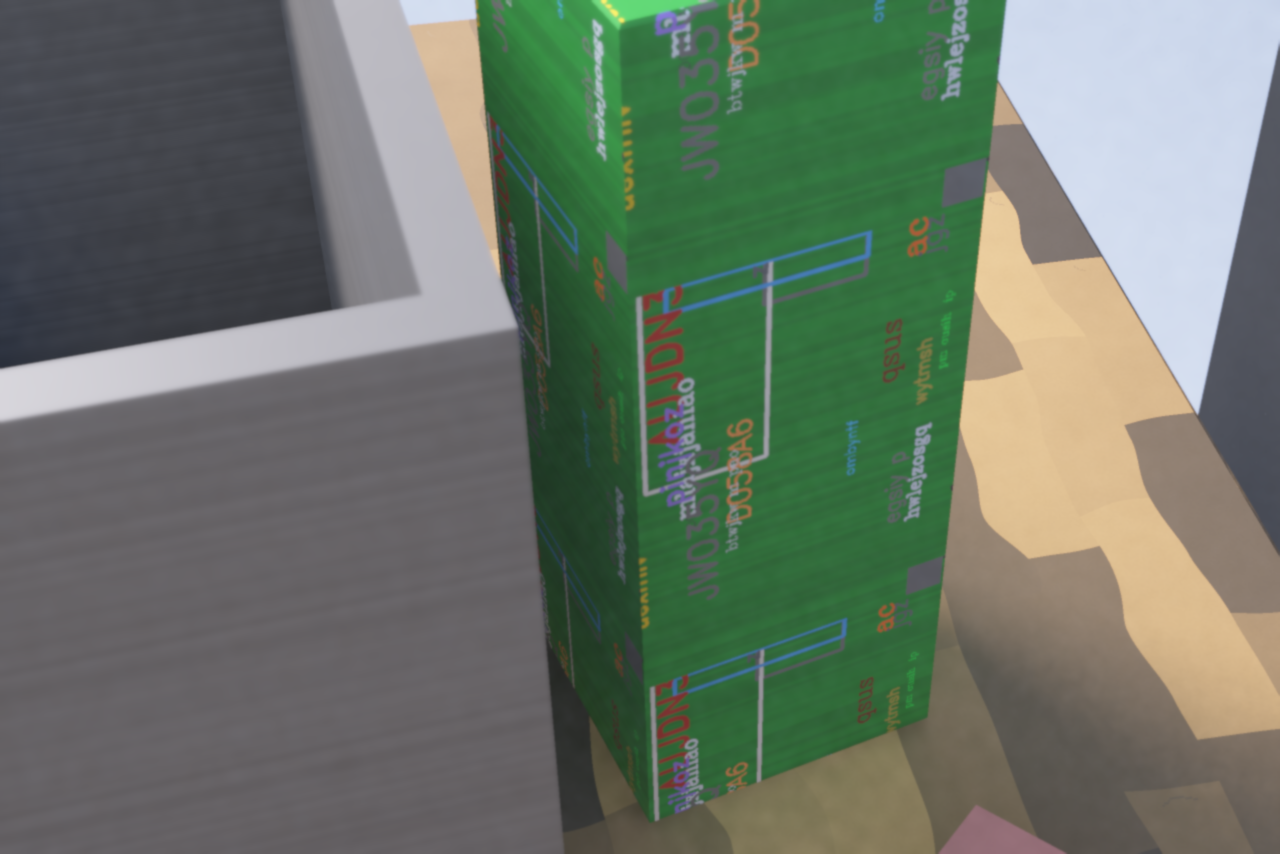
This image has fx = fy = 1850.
Input: Looking at this photo, what's the depth of the spot at [717, 339], in centimeters? Digits only.
Output: 34.3
Input: The spot at [284, 417] is it farther from camera than the spot at [731, 770]?
Output: no
Input: The spot at [1019, 603] to the spot at [284, 417], how far, in centimeters? Digits only.
Output: 30.6
Input: Need depth of the spot at [877, 756] from the camera. [centimeters] Digits only.
Output: 43.9
Input: Quick one: depth of the spot at [714, 781], in centimeters? Digits only.
Output: 42.6
Input: Estimate how far from the lens the spot at [251, 316] is. [centimeters] Digits only.
Output: 54.6
Input: Range to the spot at [1019, 603], in centimeters? Digits only.
Output: 47.6
Input: Measure the spot at [251, 316] to the spot at [877, 756], straight line. [centimeters] Digits only.
Output: 23.1
